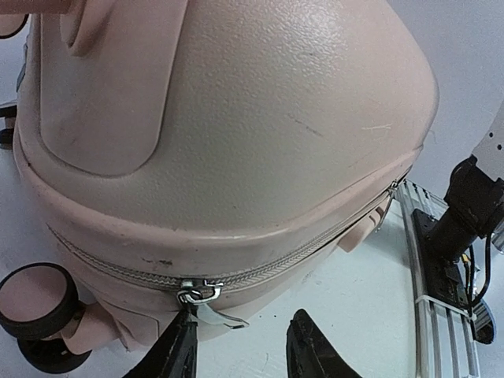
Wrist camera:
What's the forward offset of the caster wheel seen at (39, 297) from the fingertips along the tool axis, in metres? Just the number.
0.006
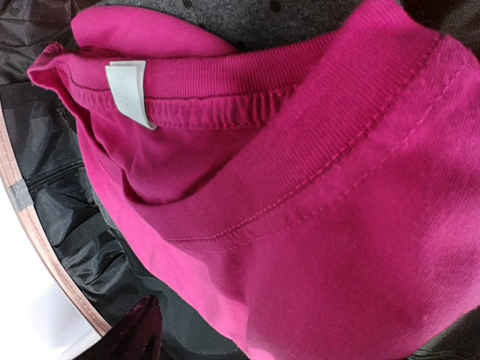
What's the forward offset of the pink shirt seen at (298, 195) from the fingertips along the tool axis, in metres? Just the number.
0.013
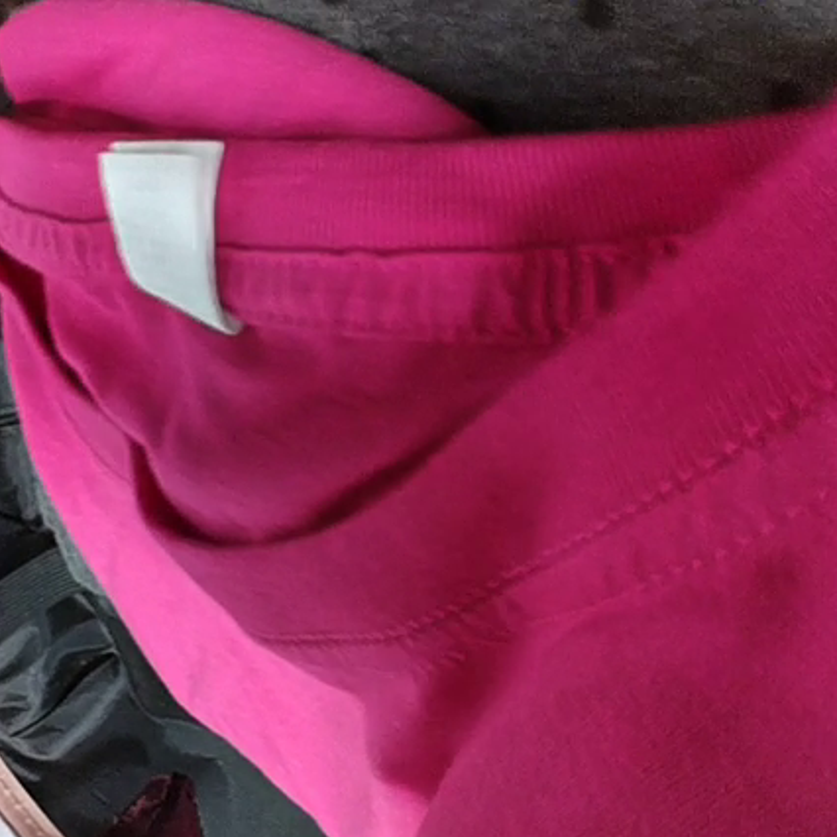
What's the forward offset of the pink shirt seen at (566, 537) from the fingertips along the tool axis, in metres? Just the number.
0.008
